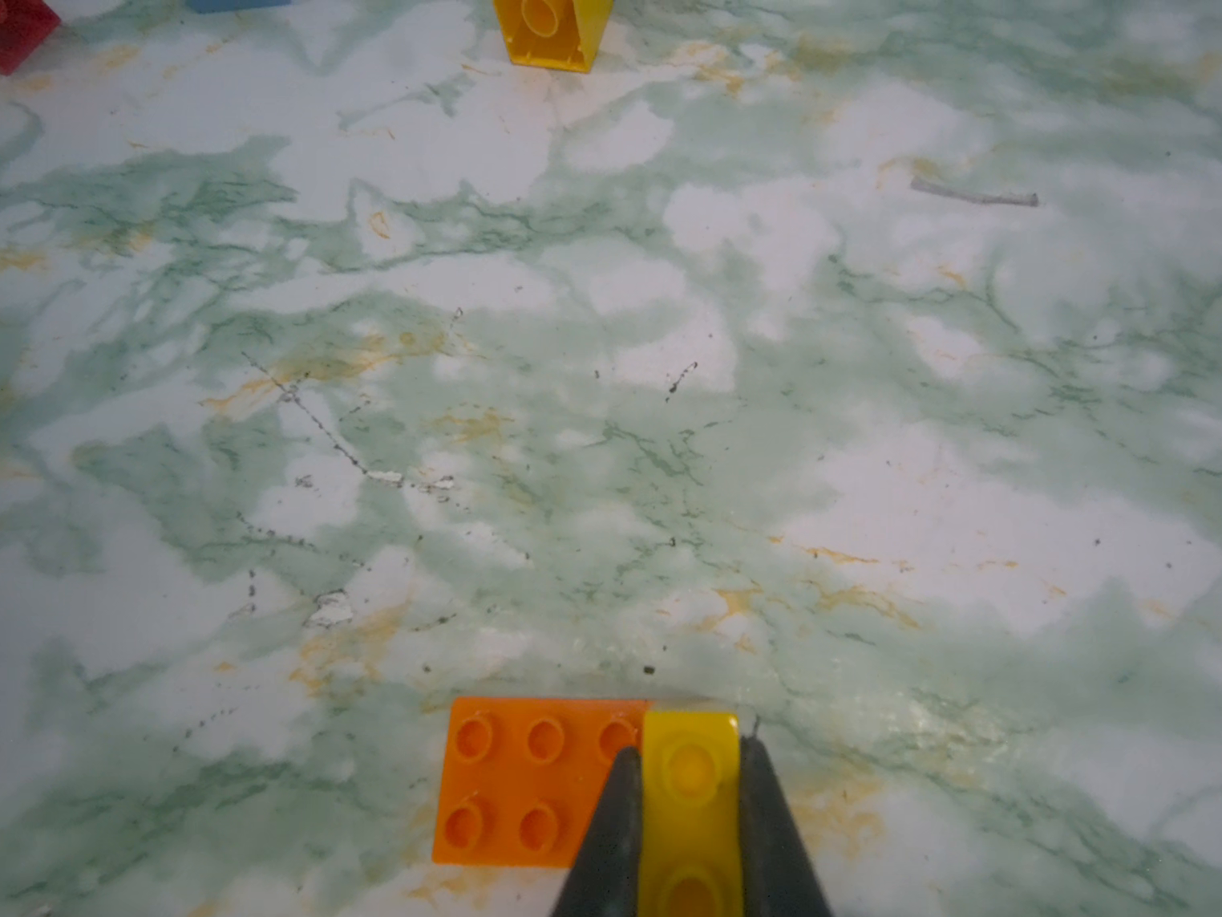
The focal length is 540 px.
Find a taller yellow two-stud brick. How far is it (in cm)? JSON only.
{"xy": [548, 34], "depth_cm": 19.8}
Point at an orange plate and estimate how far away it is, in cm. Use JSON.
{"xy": [532, 750], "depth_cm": 11.5}
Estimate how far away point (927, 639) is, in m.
0.138
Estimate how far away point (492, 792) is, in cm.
11.5
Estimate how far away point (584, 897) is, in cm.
6.0
